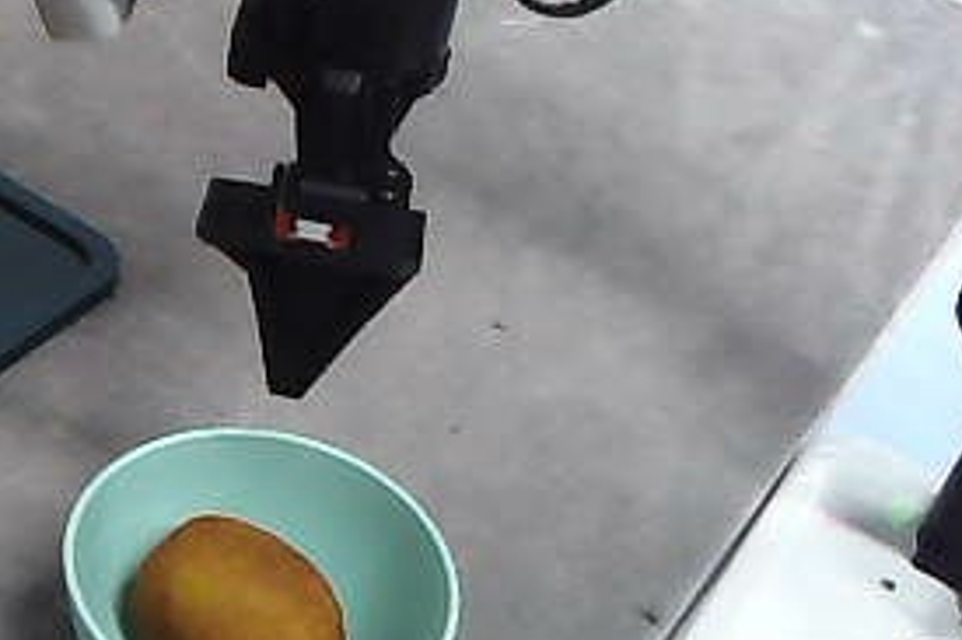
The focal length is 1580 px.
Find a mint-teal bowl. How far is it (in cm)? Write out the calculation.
Location: (386, 564)
Endpoints: (71, 599), (456, 599)
Apparent size = 456 - 71 = 385 px
True size: about 11.7 cm
Depth = focal length * true size / apparent size = 1580 * 11.7 / 385 = 48.0 cm
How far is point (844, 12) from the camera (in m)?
0.953
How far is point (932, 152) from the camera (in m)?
0.846
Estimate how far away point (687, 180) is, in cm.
78.4
